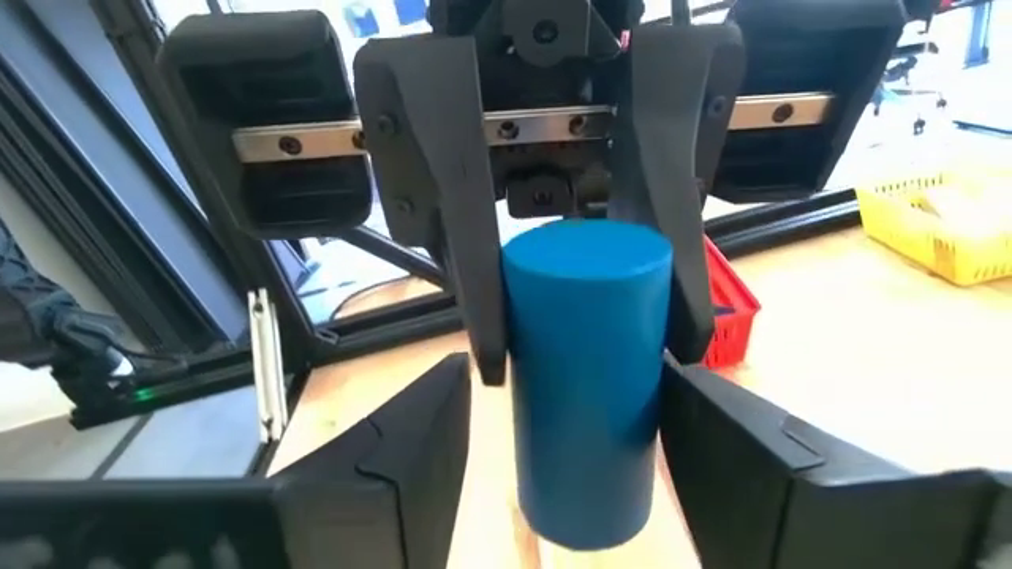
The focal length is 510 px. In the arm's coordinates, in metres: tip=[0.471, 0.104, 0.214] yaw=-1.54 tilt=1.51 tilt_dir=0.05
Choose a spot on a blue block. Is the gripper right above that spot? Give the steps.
Blue block: at (585, 267)
Where the gripper would land: (565, 372)
Gap right in the image ≈ 0.009 m
Gap up in the image ≈ -0.013 m, ignoring height (the point only appears above the landing spot because of the viewpoint)
Image right, in the arm's axes = (cos(yaw), sin(yaw)) = (cos(-1.54), sin(-1.54)) = (0.031, -1.000)
Image up, in the arm's axes = (-sin(yaw), cos(yaw)) = (1.000, 0.031)
Move = gap right × image right + gap up × image up = 0.009 × (0.031, -1.000) + (-0.013) × (1.000, 0.031) = (-0.013, -0.009) m
New position = tip + move = (0.471, 0.104) + (-0.013, -0.009) = (0.458, 0.095) m
Distance to move = √((-0.013)² + (-0.009)²) = 0.016 m
Lined up (within 0.02 m)? 0.016 < 0.02, so yes
